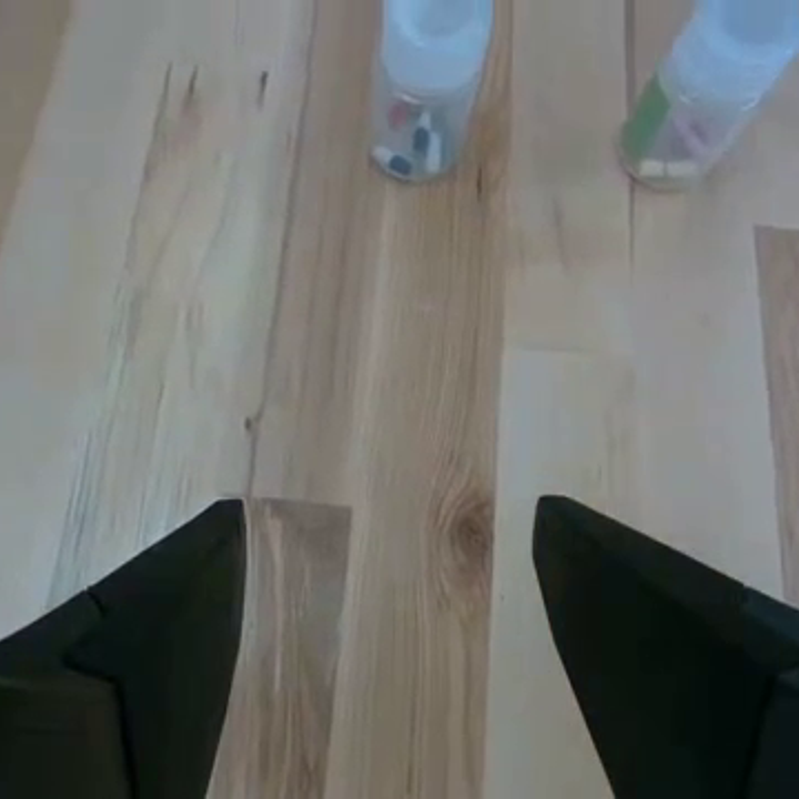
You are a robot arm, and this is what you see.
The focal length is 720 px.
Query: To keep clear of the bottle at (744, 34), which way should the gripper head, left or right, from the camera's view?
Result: left
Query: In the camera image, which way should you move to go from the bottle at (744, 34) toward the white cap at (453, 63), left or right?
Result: left
